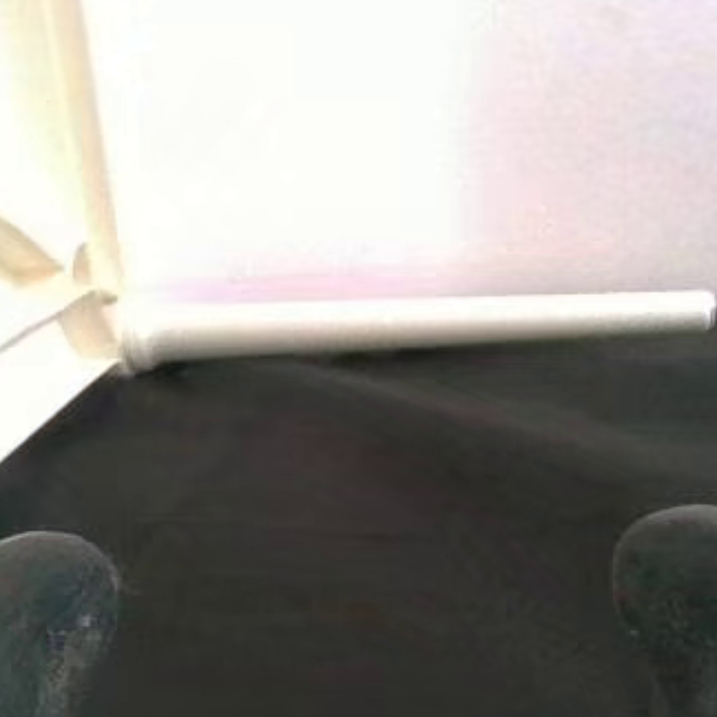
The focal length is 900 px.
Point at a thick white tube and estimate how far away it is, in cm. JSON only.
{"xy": [158, 333], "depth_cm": 57.5}
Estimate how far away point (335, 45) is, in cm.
51.4
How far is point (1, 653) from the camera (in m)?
0.073
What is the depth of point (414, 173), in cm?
53.3
